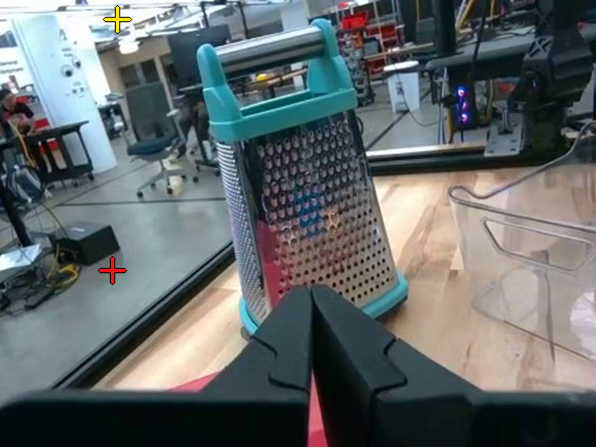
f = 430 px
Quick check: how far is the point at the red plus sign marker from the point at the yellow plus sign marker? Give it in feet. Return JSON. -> {"answer_ft": 11.8}
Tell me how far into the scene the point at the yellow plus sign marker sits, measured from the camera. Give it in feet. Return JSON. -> {"answer_ft": 16.1}
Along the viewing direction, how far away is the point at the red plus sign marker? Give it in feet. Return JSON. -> {"answer_ft": 9.0}
